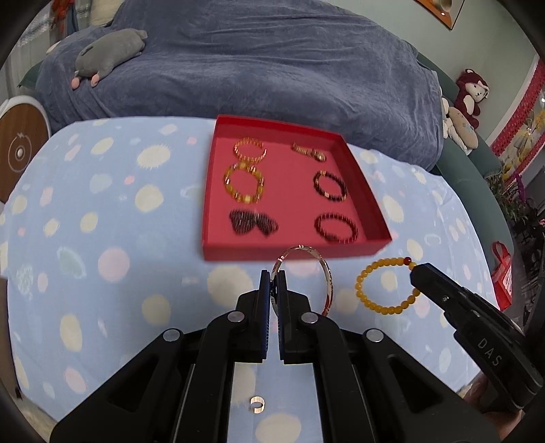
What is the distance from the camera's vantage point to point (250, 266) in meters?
0.24

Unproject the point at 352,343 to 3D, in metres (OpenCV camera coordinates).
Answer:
(0.029, 0.045, 0.064)

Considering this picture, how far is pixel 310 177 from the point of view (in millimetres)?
348

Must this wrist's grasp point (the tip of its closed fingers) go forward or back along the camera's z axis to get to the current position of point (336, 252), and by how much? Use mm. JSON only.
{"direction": "forward", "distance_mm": 117}

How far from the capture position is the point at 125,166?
27.3 cm

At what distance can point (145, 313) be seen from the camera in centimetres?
17.9

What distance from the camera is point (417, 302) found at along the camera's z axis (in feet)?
0.85

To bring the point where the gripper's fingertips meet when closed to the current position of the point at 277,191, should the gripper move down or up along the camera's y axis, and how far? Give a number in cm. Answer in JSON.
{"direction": "up", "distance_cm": 8.1}

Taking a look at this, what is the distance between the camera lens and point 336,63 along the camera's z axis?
847mm

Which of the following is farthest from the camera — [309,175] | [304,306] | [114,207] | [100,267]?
[309,175]

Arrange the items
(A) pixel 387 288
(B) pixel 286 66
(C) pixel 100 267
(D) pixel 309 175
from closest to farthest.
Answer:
(C) pixel 100 267, (A) pixel 387 288, (D) pixel 309 175, (B) pixel 286 66

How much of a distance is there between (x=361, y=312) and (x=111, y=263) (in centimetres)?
31.9

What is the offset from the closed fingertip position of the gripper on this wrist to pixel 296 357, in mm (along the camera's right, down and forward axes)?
(9, 13, -68)

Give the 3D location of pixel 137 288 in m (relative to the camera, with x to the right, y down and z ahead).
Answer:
(-0.151, 0.075, 0.190)

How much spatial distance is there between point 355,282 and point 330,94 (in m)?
0.80

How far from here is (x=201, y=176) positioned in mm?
296

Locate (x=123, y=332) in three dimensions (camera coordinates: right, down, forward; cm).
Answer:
(-16.0, 11.9, 15.8)

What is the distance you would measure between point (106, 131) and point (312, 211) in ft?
1.47

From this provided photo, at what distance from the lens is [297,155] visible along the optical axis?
373mm

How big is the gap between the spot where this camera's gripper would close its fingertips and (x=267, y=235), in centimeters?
13.8

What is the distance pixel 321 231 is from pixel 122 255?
0.870 ft

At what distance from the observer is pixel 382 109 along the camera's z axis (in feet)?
2.68

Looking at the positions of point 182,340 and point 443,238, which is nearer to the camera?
point 182,340

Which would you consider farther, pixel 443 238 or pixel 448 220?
pixel 448 220

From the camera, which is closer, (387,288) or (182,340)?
(182,340)

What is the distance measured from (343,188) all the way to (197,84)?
66.8 centimetres

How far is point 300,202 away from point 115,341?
309 millimetres
